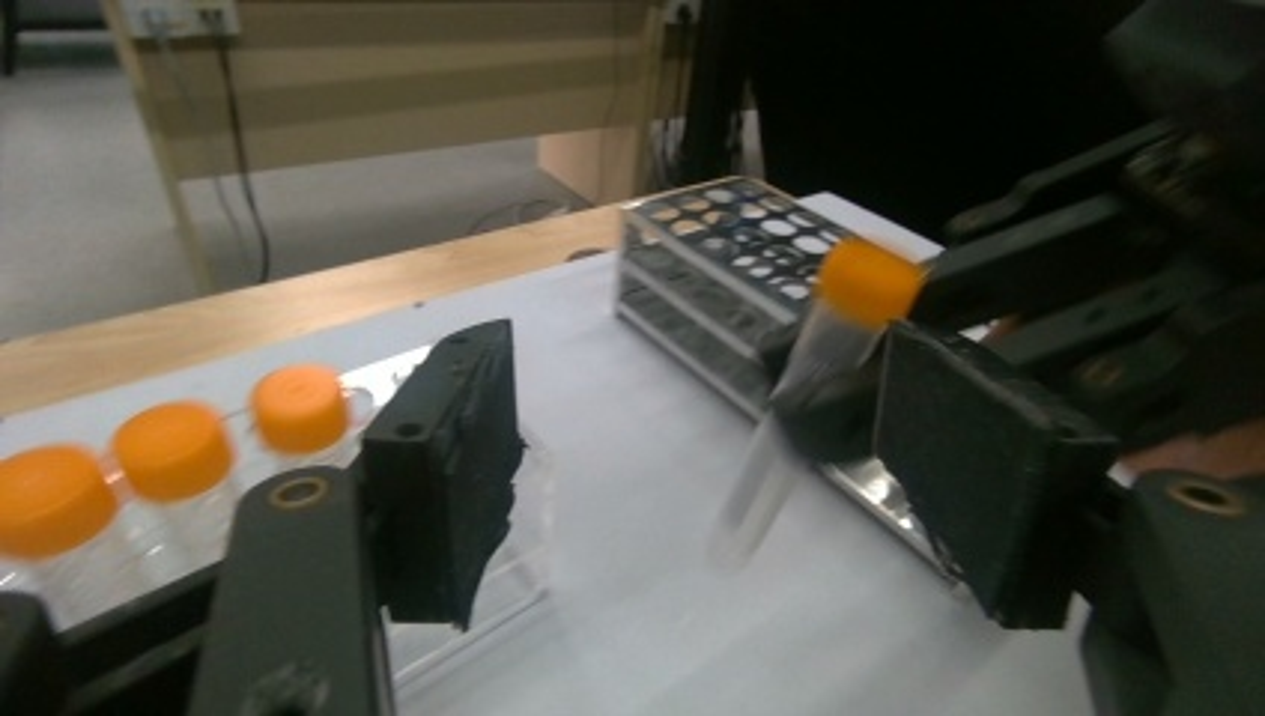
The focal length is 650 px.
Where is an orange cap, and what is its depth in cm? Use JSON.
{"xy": [58, 505], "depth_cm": 12.0}
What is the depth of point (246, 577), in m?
0.061
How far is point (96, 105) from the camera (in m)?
2.557
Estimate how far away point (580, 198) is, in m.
2.162
